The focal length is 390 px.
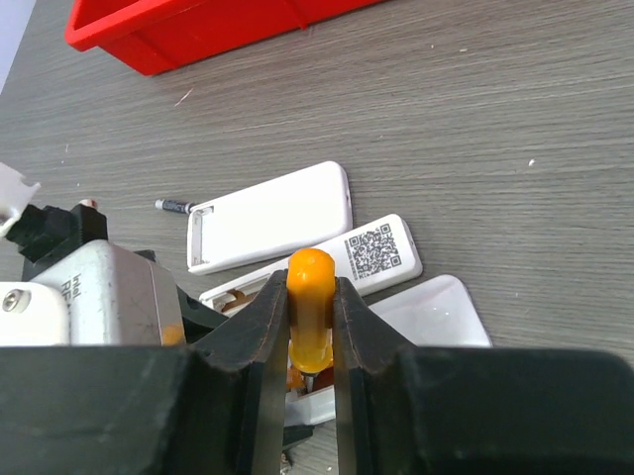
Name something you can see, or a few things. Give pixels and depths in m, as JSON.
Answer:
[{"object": "screwdriver", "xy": [311, 264], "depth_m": 0.116}]

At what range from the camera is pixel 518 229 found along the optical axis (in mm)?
203

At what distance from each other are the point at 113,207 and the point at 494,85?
13.48 inches

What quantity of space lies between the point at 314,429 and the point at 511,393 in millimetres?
218

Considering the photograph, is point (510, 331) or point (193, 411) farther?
point (510, 331)

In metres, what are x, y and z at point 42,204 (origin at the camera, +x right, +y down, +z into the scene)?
(-0.317, -0.038, 0.441)

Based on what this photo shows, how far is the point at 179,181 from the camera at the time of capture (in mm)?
339

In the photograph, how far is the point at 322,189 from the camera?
0.811 feet

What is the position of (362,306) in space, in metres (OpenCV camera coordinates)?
(0.012, 0.019, 0.108)

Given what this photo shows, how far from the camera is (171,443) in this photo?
3.3 centimetres

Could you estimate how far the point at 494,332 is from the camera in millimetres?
196

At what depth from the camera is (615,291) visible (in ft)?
0.581

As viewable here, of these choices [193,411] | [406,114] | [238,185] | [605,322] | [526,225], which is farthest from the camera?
[238,185]

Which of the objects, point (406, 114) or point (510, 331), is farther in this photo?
point (406, 114)

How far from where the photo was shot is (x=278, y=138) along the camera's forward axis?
0.298 metres

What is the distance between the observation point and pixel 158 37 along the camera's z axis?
329mm

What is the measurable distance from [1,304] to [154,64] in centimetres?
35.8

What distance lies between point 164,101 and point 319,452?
339mm
